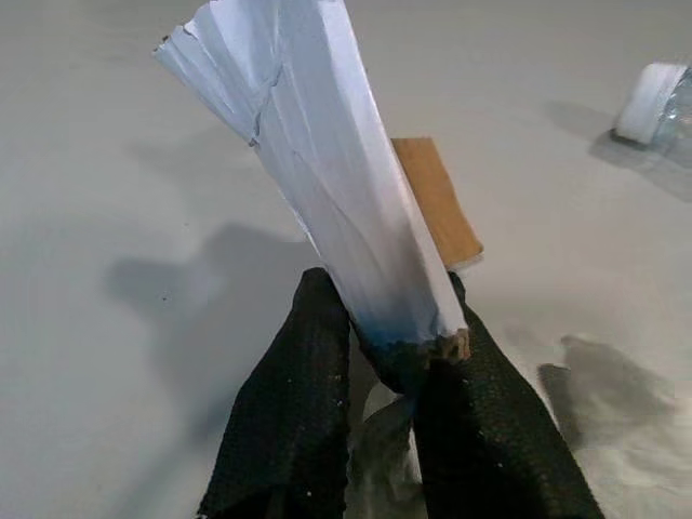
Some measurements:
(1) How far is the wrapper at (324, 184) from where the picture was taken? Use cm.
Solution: 7.5
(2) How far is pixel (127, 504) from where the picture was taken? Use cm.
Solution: 9.1
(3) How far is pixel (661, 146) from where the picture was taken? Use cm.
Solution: 17.0
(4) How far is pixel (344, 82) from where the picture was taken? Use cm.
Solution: 6.9
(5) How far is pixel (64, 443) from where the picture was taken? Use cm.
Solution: 10.0
